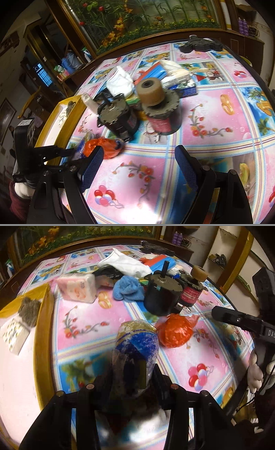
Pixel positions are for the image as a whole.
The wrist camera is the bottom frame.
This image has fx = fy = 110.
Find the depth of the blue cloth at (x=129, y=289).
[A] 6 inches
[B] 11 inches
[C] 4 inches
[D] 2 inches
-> A
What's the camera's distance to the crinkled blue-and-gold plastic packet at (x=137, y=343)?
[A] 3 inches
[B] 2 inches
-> A
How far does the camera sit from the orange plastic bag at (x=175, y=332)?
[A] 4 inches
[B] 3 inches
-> A
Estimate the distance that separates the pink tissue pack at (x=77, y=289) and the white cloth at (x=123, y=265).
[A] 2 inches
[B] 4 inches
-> B
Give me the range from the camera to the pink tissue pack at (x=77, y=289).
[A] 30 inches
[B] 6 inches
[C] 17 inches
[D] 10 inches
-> B
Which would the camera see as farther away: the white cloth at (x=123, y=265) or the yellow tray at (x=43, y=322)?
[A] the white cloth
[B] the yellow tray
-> A
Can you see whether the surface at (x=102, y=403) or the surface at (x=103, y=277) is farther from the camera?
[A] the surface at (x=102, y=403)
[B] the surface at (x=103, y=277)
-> B
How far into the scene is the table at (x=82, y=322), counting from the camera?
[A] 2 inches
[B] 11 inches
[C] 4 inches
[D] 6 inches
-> D
